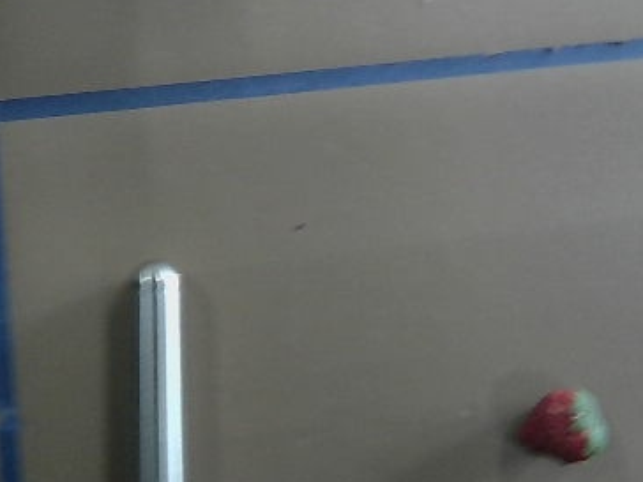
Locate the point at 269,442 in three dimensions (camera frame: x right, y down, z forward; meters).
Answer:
(-0.023, 0.089, 0.368)

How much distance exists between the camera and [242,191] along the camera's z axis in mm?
371

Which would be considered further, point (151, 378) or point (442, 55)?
point (442, 55)

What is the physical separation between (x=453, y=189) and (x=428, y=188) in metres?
0.012

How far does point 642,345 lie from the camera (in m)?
0.389

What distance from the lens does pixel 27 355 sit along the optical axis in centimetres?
35.8

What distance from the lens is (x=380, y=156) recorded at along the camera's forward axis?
1.244 feet

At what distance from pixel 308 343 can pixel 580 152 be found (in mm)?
157

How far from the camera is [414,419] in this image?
0.376 m

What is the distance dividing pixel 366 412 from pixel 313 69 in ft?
0.519

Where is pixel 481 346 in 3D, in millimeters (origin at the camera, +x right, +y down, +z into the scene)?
(73, 49, 381)

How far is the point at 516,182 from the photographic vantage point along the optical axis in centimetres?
38.6

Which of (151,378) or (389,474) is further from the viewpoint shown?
(389,474)

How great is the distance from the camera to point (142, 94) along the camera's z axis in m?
0.368

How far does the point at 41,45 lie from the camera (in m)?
0.364

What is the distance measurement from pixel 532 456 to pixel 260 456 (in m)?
0.124

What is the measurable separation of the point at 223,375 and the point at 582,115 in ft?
0.679

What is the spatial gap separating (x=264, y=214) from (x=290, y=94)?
57 mm

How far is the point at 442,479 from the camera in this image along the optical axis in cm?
37.7

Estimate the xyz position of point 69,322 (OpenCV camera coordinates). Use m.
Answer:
(-0.110, 0.036, 0.361)

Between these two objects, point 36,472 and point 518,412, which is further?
point 518,412
